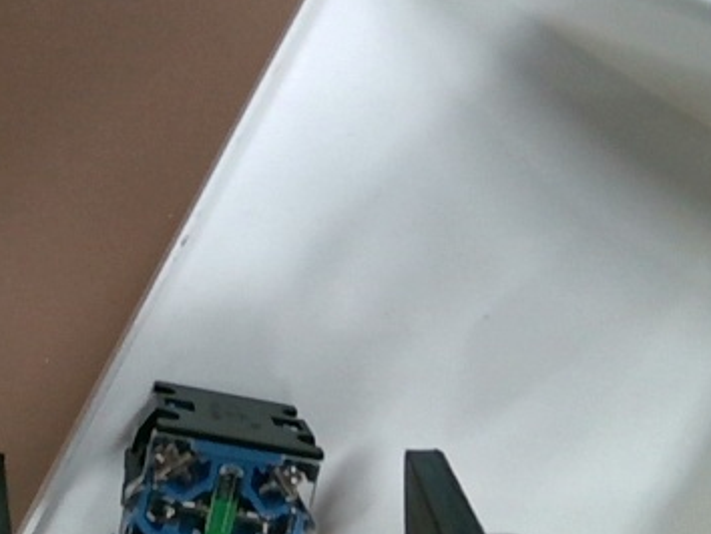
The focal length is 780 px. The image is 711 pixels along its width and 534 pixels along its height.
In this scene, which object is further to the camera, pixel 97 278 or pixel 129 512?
pixel 97 278

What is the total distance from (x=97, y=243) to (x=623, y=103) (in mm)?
258

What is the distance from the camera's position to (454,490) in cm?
14.1

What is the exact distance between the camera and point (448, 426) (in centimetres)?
19.6

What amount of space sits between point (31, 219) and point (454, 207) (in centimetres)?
24.4

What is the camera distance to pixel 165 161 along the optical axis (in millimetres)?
364

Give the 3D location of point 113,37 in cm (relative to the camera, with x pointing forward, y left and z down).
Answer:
(34.5, 11.3, -10.7)

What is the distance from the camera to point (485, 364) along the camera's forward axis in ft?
0.642

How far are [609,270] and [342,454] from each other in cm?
7.9

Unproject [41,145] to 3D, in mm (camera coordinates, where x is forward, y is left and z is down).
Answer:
(347, 147, -57)

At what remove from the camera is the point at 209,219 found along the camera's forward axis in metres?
0.167

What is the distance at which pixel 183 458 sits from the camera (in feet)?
0.526

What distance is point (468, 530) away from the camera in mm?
128

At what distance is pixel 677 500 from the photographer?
21.5 centimetres

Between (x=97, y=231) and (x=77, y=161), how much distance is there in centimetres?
3.5

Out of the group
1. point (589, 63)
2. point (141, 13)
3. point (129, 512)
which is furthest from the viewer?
point (141, 13)

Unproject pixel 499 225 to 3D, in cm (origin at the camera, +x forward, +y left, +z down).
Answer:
(19.0, -3.4, -1.0)

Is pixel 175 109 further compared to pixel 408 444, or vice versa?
pixel 175 109

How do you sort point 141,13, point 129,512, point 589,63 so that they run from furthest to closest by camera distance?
point 141,13 → point 589,63 → point 129,512

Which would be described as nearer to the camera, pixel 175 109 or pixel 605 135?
pixel 605 135

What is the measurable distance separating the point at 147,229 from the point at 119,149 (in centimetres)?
4.1

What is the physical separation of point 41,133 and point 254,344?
0.224 metres

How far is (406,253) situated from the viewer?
0.184 m
